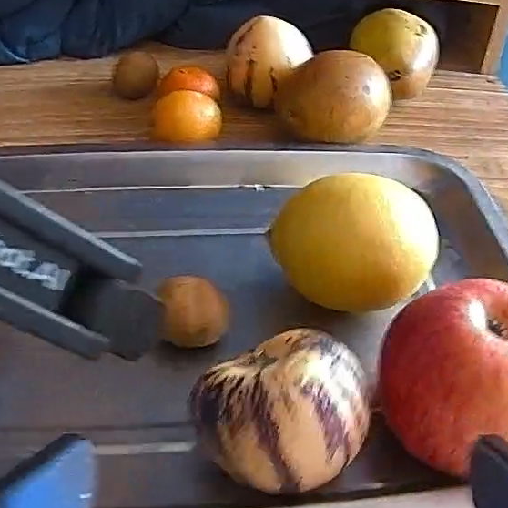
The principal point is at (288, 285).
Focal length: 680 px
Suppose the camera sits at the origin with axes x right, y down, z forward. Where, in centimetres, is the purple-striped melon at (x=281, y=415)?
(0.0, 3.7, 18.6)

